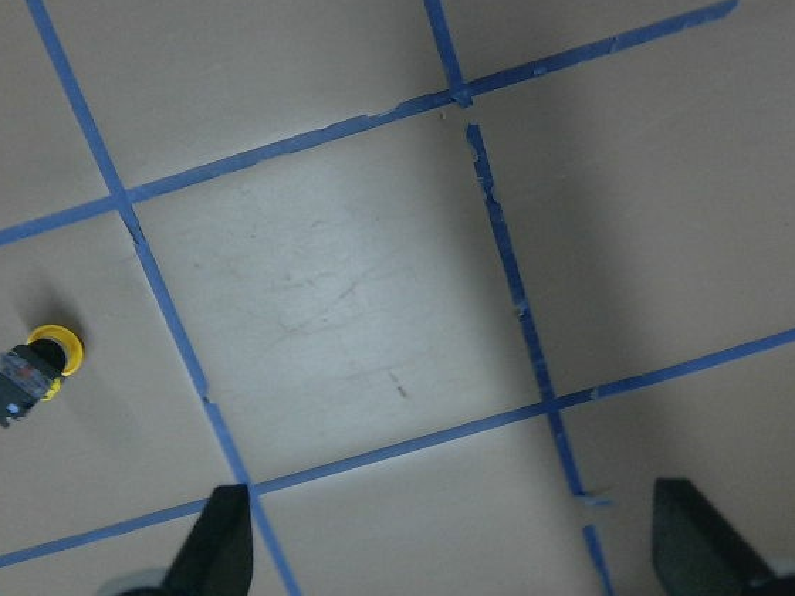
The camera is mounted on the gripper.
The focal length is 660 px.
Looking at the image, is the yellow button situated on the gripper's left or right?
Answer: Left.
Find the depth of the yellow button. Answer in inches. A rough figure will do.
Answer: 16 inches.
